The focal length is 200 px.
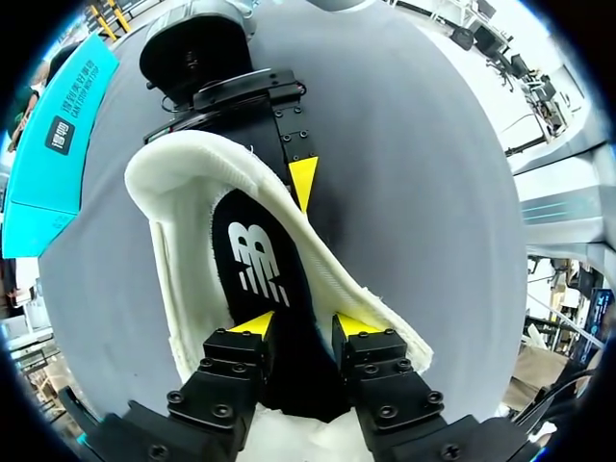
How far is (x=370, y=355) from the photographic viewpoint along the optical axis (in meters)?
0.069

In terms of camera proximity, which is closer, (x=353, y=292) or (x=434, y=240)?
(x=353, y=292)

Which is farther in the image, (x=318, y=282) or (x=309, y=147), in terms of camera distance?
(x=309, y=147)

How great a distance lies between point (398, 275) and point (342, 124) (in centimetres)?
15.0

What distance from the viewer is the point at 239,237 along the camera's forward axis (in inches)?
4.78

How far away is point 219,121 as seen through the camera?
0.446 ft

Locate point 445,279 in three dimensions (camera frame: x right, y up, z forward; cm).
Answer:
(14.4, -4.5, 17.2)

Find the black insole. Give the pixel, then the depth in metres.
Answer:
(257, 265), 0.122 metres

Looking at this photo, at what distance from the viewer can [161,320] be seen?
150 millimetres

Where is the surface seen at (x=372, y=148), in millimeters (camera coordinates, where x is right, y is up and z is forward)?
(63, 82, 172)

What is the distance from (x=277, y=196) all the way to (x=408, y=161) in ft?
0.528

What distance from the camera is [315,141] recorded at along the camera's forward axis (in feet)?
0.551

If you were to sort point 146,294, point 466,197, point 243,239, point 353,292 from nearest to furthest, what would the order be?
point 353,292
point 243,239
point 146,294
point 466,197

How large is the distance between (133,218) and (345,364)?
0.221 metres

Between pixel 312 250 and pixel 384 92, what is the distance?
212 mm

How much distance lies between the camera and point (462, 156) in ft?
0.600

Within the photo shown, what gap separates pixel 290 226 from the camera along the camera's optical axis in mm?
84

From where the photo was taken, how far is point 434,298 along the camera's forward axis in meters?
0.170
